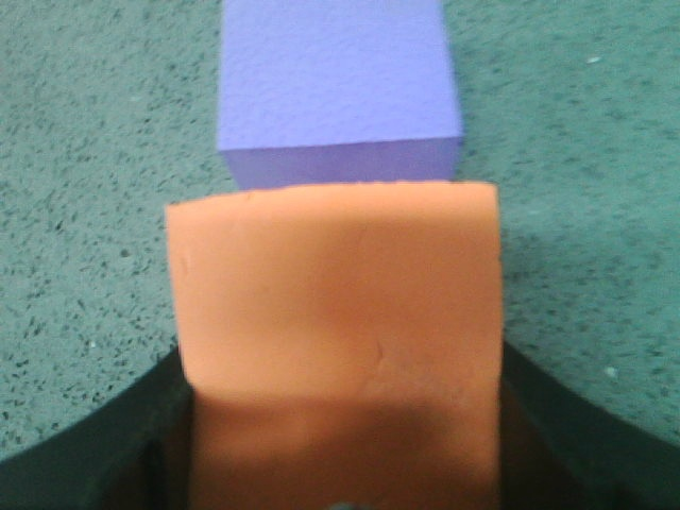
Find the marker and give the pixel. Not visible
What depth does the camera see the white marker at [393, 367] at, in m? Not in frame
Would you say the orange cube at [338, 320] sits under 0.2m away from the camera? Yes
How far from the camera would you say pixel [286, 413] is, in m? Approximately 0.085m
